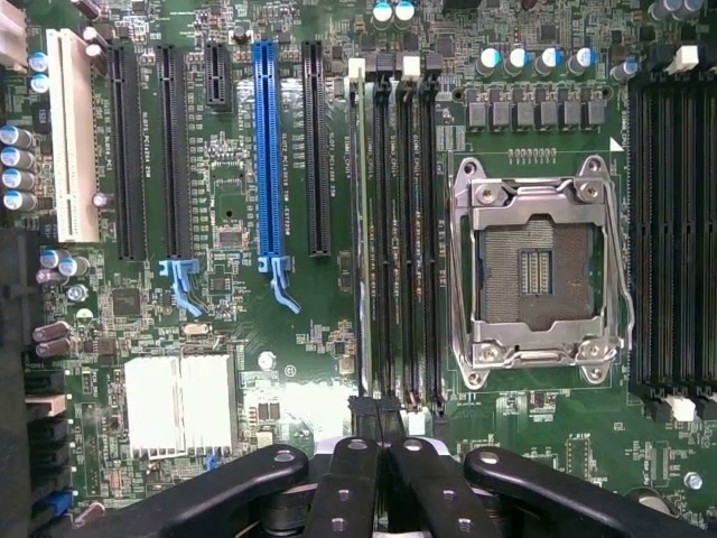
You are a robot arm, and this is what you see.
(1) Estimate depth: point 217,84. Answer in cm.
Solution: Depth: 18.6 cm.
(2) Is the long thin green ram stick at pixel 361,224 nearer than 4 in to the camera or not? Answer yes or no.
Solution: No.
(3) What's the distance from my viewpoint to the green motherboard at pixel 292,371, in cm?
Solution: Looks like 19.9 cm.
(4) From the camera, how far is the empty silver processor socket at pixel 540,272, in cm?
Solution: 19.6 cm from the camera.
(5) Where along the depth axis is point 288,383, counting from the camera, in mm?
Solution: It's about 199 mm away.
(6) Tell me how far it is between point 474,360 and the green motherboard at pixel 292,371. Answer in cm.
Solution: Roughly 8.1 cm.
